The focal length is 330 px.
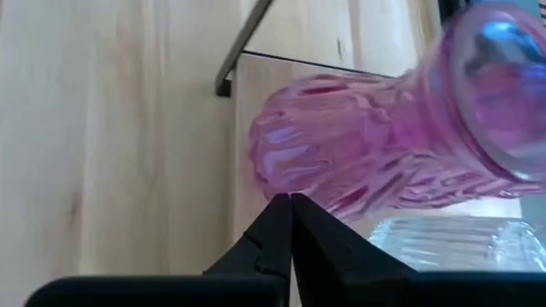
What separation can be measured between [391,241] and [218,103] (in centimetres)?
12.5

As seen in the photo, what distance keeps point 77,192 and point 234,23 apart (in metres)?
0.14

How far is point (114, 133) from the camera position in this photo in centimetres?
18.0

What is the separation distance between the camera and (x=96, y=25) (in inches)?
7.29

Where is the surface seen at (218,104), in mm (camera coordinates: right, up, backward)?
(-34, 30, -205)

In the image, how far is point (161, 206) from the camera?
0.18 metres

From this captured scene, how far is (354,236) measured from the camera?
7.3 centimetres

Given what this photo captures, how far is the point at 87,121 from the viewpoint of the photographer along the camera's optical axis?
176 millimetres

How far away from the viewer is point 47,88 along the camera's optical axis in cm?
17.1

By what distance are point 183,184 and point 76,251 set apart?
0.06 meters

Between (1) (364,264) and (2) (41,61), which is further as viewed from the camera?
(2) (41,61)

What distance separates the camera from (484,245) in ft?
0.40

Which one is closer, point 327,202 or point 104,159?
point 327,202

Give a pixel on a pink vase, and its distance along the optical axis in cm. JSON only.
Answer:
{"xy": [389, 155], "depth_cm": 12.7}

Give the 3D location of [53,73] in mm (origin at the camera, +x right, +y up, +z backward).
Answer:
(-119, 44, -173)

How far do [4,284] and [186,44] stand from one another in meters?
0.16

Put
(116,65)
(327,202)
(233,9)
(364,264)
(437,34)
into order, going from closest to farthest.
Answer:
(364,264)
(327,202)
(116,65)
(233,9)
(437,34)

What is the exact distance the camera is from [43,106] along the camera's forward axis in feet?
0.55
